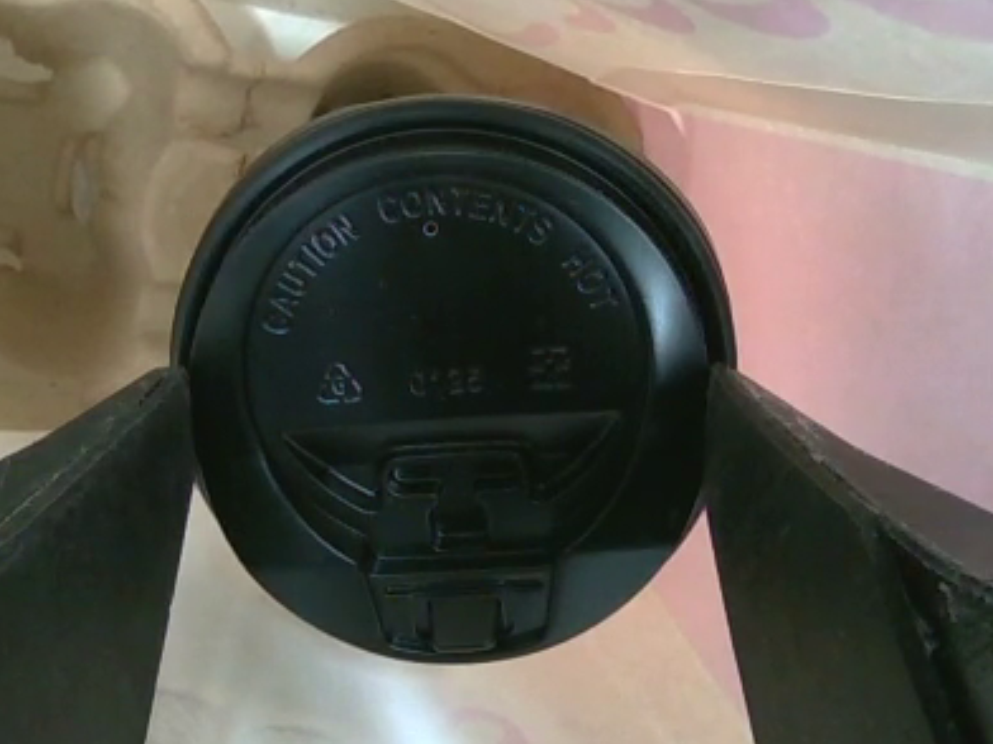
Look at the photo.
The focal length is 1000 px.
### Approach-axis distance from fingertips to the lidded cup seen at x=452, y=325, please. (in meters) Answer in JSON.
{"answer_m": 0.005}

